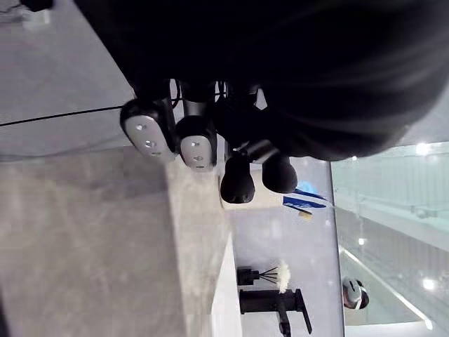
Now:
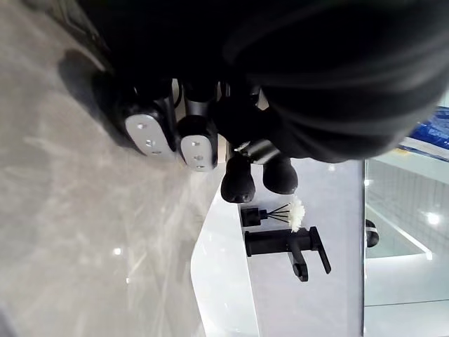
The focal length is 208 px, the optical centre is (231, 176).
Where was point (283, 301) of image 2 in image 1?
out of view
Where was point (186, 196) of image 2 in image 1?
[210, 272]
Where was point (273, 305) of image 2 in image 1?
out of view
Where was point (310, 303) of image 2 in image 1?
out of view
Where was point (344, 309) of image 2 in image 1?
out of view
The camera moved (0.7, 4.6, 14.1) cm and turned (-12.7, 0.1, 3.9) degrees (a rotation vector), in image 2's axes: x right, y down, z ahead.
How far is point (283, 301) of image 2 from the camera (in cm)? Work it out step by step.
In image 1: out of view, so can't triangulate
Estimated depth ≈ 59.3 cm
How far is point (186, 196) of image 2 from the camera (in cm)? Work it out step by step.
In image 1: (210, 272)
Lens distortion: small
With the camera's turn undone = (210, 272) rotated by (12.7, -0.1, -3.9) degrees = (216, 222)
Shift in x = 216 − 186 = 30 px
Pixels from centre = 216 − 231 = -15 px
Depth = (focal length × move right − pixels from centre × move ahead) / shift = (208 × 0.7 − (-15) × 14.1) / 30 = (145.6 − (-211.5)) / 30 = 357.1 / 30 = 11.9 cm
